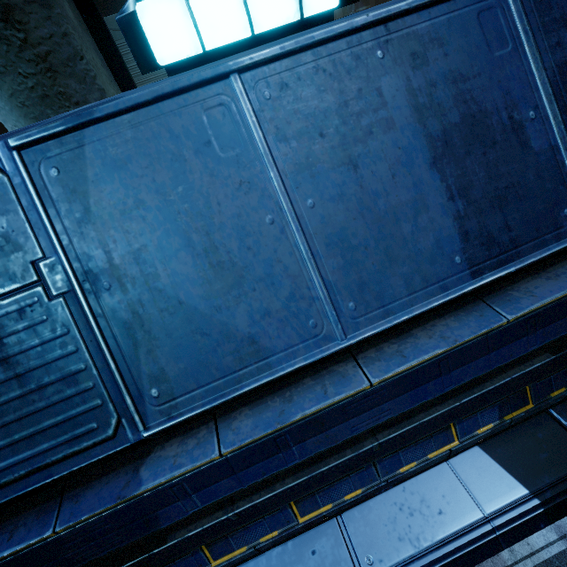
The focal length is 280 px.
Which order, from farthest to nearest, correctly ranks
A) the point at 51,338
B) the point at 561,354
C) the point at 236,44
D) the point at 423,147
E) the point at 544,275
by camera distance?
the point at 236,44, the point at 561,354, the point at 544,275, the point at 423,147, the point at 51,338

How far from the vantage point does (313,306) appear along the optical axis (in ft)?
2.87

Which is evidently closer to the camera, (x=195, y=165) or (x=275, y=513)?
(x=195, y=165)

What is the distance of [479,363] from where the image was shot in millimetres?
1153

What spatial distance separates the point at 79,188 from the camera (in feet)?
2.64

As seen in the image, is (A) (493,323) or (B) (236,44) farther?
(B) (236,44)

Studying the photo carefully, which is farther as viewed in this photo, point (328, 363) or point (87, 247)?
point (328, 363)

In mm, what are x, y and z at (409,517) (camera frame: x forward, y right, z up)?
(1625, 724, -1343)

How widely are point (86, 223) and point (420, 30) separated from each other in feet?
3.86

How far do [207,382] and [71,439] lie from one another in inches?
16.3

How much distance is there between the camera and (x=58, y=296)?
80 cm

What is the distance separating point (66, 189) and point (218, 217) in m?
0.43

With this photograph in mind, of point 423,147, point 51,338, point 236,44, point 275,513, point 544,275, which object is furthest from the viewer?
point 236,44

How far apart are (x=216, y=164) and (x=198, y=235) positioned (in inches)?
8.5

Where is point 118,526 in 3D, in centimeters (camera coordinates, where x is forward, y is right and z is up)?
(102, -59, -87)

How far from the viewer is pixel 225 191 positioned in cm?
84

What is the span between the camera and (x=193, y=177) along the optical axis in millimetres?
834

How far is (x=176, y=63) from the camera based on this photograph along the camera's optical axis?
5.11 feet

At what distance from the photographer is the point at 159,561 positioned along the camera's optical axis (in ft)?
4.11

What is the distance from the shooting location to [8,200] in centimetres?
79

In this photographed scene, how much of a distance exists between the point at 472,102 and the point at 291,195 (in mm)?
666

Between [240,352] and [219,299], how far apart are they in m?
0.17

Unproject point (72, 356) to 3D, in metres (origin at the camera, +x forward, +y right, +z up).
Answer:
(0.81, -0.60, -0.21)
